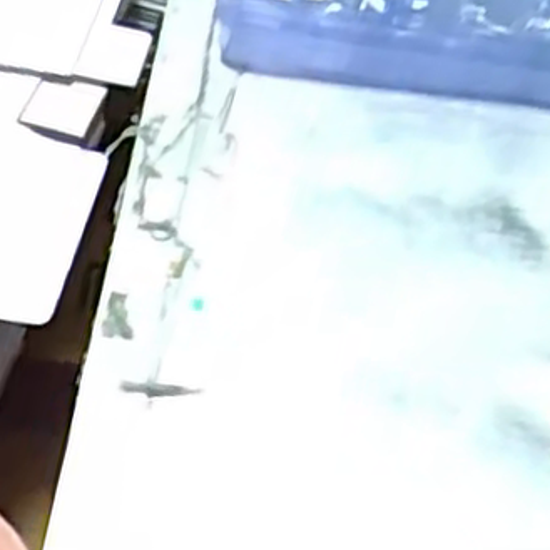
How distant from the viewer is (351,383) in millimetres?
434

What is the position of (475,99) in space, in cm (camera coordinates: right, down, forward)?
(9.3, -8.2, 54.1)

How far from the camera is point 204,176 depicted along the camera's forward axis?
50.2 centimetres

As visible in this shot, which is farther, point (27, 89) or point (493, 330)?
point (27, 89)

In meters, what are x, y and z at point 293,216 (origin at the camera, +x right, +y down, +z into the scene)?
(0.008, -0.025, 0.486)

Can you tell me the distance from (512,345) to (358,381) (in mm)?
66

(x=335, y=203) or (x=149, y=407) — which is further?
(x=335, y=203)

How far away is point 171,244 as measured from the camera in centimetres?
47.4

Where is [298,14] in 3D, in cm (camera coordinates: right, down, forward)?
(1.1, -12.1, 53.3)

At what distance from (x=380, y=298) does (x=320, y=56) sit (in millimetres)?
140

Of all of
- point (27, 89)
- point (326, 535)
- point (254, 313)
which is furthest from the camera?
point (27, 89)

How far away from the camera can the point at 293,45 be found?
1.769ft

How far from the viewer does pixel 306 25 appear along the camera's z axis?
53.5 cm

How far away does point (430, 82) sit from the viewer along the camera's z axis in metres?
0.541

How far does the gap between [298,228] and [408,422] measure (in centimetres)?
10.0

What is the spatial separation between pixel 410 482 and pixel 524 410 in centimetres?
5.6

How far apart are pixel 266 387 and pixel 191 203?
0.099 m

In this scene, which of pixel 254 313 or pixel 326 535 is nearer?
pixel 326 535

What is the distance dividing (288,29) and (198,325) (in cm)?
16.4

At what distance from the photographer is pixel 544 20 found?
1.789 ft

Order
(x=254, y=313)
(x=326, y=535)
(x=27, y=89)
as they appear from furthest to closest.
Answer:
(x=27, y=89), (x=254, y=313), (x=326, y=535)

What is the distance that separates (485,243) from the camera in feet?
1.615

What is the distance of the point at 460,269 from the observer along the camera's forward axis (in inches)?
19.07
